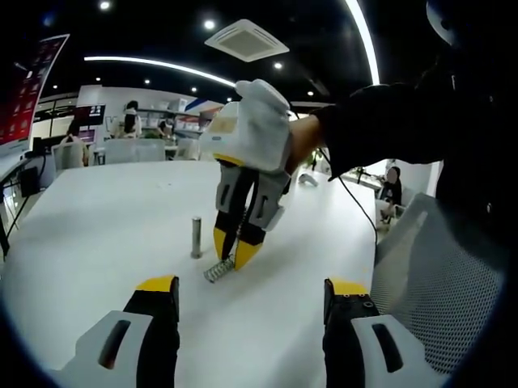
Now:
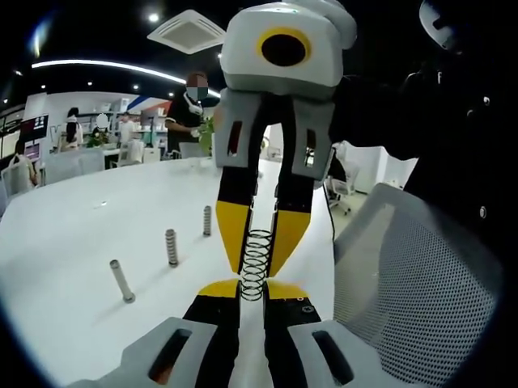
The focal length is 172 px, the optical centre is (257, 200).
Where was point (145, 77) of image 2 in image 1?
[202, 80]
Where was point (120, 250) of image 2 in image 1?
[187, 224]
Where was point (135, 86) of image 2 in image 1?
[193, 89]
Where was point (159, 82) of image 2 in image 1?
[216, 86]
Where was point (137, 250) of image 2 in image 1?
[205, 226]
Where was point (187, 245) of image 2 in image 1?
hidden
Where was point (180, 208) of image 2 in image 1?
hidden
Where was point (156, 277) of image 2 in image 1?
hidden
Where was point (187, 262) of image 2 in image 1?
hidden
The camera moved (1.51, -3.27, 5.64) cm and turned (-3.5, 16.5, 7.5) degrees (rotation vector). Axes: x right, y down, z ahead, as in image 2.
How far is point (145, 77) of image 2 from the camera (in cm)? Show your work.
Match in image 1: (202, 80)
Lens distortion: too large to triangulate
Estimated depth ≈ 276.7 cm
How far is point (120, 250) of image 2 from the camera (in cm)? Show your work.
Match in image 1: (187, 224)
Lens distortion: too large to triangulate
Estimated depth ≈ 20.7 cm
